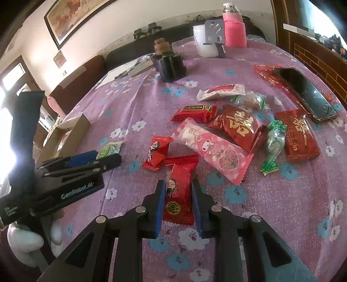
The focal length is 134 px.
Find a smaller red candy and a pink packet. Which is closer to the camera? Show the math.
Smaller red candy: pixel (157, 151), depth ≈ 14.9 cm
Pink packet: pixel (214, 149), depth ≈ 12.7 cm
Comparison: 12.7 < 14.9
Answer: pink packet
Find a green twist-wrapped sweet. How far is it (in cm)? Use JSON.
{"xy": [274, 143], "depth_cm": 11.2}
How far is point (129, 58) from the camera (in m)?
1.21
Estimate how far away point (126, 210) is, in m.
0.13
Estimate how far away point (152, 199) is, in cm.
8.8
